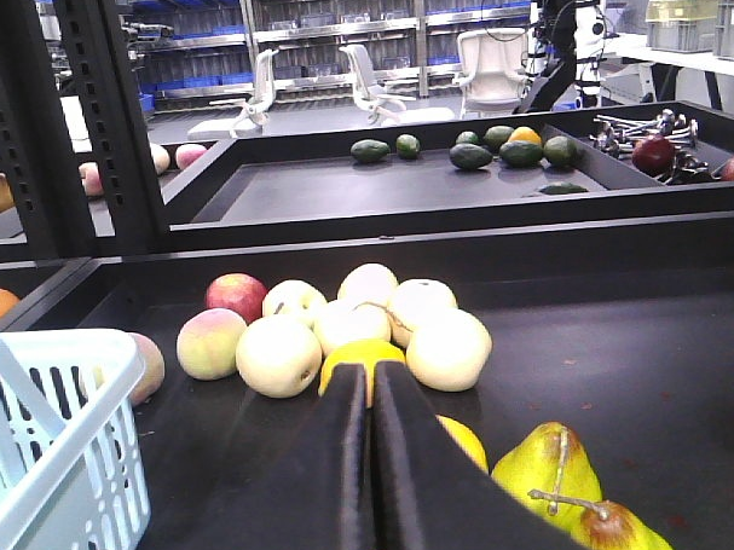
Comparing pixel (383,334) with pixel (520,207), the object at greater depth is pixel (520,207).
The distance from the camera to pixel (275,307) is 677 millimeters.
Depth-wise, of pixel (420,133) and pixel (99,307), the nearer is pixel (99,307).
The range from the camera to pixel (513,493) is 405 millimeters.
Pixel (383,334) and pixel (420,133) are 1024 millimeters apart.
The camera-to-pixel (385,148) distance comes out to 1490 millimeters.
